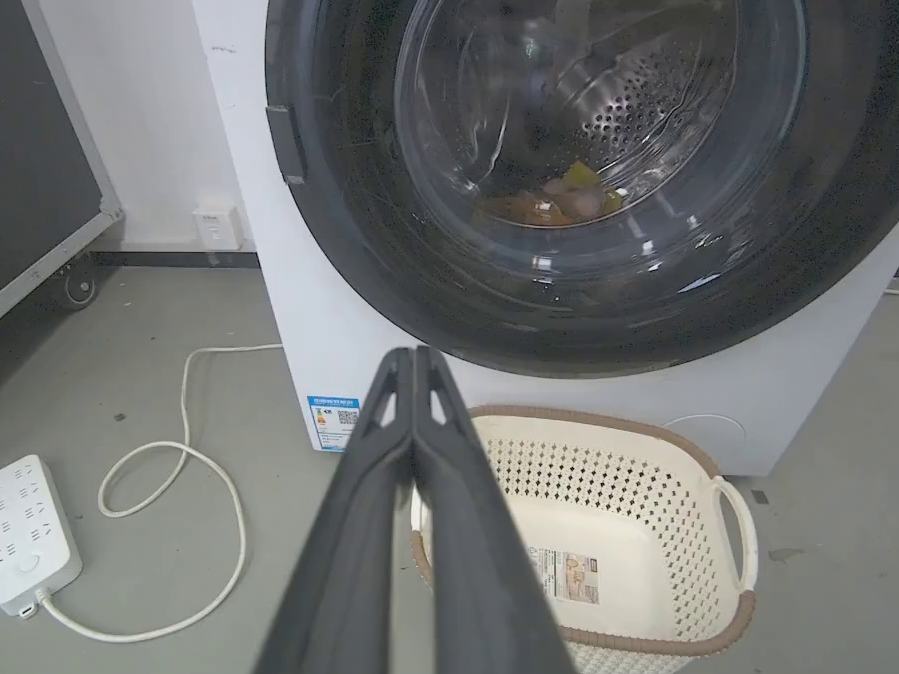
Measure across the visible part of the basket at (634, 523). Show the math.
Real size ~ 25.4 cm
Edge pixels: (589, 414), (690, 660)
Apparent size = sqrt((690 - 589)**2 + (660 - 414)**2) = 266 px
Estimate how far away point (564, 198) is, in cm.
46.4
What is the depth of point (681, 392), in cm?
54.9
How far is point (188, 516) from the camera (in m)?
0.67
